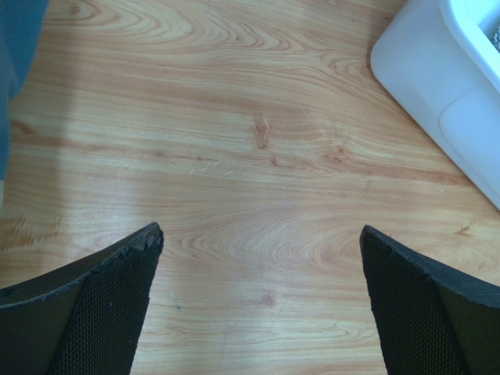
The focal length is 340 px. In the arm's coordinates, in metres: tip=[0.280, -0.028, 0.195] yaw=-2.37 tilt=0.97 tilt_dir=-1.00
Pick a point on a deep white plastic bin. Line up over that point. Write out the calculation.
Deep white plastic bin: pixel (443, 72)
Where the gripper would land: (207, 222)
Error right in the image ≈ 0.193 m
Error up in the image ≈ 0.136 m
Image right, in the arm's axes = (cos(yaw), sin(yaw)) = (cos(-2.37), sin(-2.37)) = (-0.717, -0.697)
Image up, in the arm's axes = (-sin(yaw), cos(yaw)) = (0.697, -0.717)
Move = error right · image right + error up · image up = 0.193 · (-0.717, -0.697) + 0.136 · (0.697, -0.717) = (-0.044, -0.232) m
Goal = tip + move = (0.280, -0.028) + (-0.044, -0.232) = (0.236, -0.260) m
Distance to move = √((-0.044)² + (-0.232)²) = 0.236 m
Lined up before moving (within 0.02 m)? 0.236 ≥ 0.02, so no
